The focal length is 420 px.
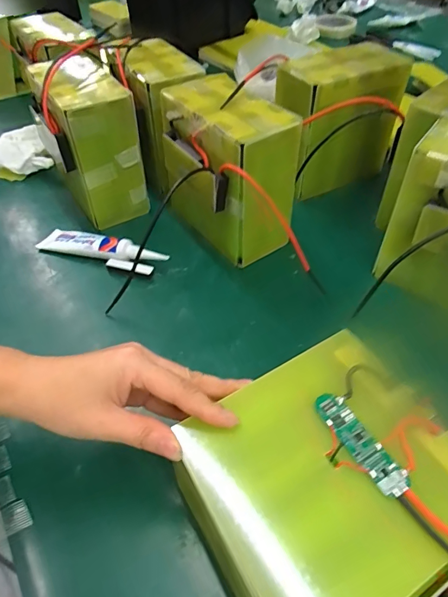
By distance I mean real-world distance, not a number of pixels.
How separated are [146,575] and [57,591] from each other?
55mm

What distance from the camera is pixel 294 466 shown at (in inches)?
9.53

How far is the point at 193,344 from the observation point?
38.4 cm

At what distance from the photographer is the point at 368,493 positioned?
0.739ft

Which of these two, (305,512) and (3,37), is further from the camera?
(3,37)

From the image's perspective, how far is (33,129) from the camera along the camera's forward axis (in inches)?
22.95

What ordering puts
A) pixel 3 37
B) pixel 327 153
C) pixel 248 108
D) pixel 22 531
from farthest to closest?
1. pixel 3 37
2. pixel 327 153
3. pixel 248 108
4. pixel 22 531

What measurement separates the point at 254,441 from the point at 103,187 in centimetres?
34.4

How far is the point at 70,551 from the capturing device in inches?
10.86

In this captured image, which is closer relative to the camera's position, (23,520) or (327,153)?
(23,520)

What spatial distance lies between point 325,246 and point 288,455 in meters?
0.291

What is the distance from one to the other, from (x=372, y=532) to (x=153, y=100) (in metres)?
0.444

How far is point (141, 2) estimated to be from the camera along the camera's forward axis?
2.615 ft

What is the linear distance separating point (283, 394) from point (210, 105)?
0.943 ft

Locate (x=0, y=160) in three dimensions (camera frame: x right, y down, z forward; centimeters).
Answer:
(-30.4, -18.8, 56.9)

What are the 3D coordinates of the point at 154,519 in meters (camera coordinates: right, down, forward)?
(-0.048, 0.153, 0.289)

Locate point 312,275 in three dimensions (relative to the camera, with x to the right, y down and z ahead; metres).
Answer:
(0.095, -0.025, 0.450)

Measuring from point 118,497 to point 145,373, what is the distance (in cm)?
11.5

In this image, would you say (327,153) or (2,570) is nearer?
(2,570)

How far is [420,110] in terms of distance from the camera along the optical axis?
1.287 ft

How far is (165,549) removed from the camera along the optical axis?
0.900ft

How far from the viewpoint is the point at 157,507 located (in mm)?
293

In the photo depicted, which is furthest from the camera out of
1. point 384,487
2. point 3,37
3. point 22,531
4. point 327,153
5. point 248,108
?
point 3,37
